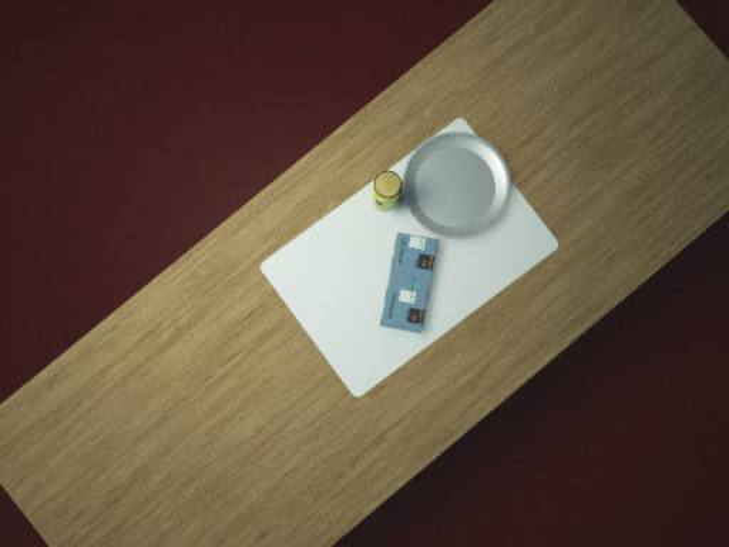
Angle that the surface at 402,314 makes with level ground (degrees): 0
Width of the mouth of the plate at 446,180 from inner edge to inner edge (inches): 8.7
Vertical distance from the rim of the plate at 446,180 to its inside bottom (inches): 0.5
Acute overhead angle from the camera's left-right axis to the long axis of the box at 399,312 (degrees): 79
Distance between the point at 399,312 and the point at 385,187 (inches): 10.2
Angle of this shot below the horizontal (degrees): 88
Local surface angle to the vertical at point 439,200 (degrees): 90
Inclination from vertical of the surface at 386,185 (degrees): 89
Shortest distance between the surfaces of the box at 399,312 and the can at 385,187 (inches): 2.0
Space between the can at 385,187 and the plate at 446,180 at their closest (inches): 0.4
